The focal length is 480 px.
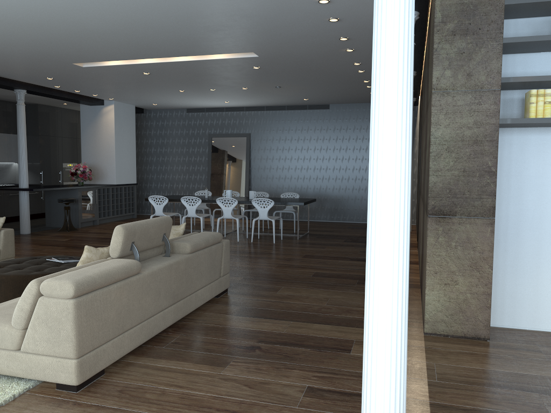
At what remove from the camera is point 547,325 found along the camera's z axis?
4100 millimetres

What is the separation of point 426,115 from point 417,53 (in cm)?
148

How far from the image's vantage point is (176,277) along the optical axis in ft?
13.5

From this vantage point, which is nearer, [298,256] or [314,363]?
[314,363]

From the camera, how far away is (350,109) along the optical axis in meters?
12.0

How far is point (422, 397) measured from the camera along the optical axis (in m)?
2.91

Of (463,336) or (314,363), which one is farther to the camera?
(463,336)

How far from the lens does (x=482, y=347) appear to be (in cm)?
372

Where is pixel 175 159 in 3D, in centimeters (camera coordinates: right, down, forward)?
(-280, -131, 1341)

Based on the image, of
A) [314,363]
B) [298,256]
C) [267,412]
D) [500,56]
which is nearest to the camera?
[267,412]

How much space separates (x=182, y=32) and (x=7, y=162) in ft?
27.8

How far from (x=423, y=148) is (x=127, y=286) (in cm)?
441

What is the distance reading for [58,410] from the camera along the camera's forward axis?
107 inches

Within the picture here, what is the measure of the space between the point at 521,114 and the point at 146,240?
3.33 m

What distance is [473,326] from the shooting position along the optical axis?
388cm

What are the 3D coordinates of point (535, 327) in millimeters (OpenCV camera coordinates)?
(2250, 1045, 4128)

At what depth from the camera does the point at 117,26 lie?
548cm

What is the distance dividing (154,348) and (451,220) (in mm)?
2553

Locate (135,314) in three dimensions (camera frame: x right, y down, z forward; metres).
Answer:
(-1.03, 0.79, 3.51)

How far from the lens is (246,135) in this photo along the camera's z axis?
501 inches

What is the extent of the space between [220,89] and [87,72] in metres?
2.71

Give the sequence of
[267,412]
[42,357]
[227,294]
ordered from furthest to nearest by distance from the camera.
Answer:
[227,294], [42,357], [267,412]
